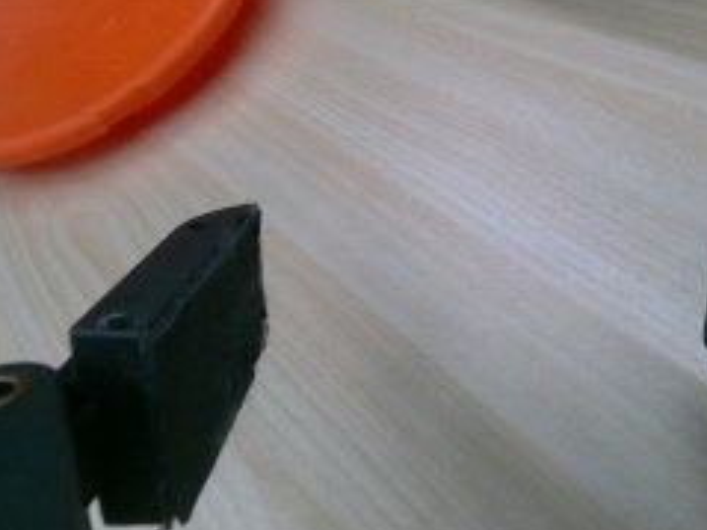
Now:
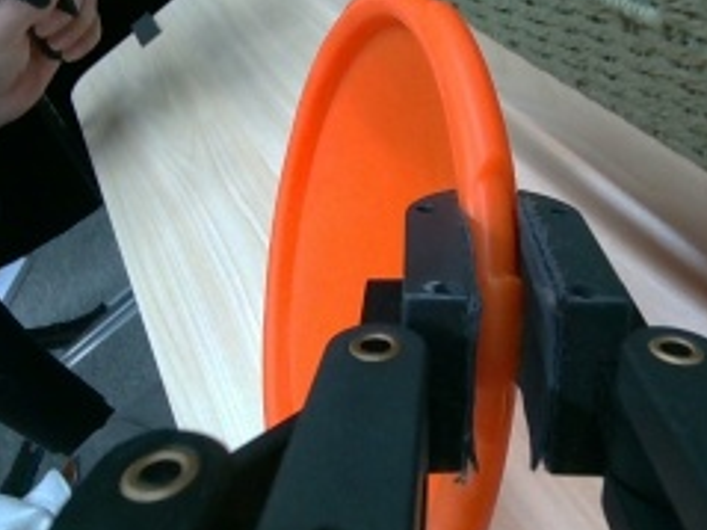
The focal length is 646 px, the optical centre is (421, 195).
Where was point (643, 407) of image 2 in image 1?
on the gripper
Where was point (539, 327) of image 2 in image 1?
on the gripper
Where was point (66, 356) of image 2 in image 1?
out of view
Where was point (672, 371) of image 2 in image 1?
on the gripper
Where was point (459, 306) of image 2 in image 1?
on the gripper
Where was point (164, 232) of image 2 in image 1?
out of view
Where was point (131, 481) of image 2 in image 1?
on the gripper
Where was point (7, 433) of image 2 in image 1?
out of view
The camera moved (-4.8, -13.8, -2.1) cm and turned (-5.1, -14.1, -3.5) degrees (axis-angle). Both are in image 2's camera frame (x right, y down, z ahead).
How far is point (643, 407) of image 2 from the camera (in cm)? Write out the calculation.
Same point in image 1: it moves with the camera, so can't triangulate
Depth ≈ 6.3 cm
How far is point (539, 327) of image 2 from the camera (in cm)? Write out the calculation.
Same point in image 1: it moves with the camera, so can't triangulate
Depth ≈ 7.9 cm
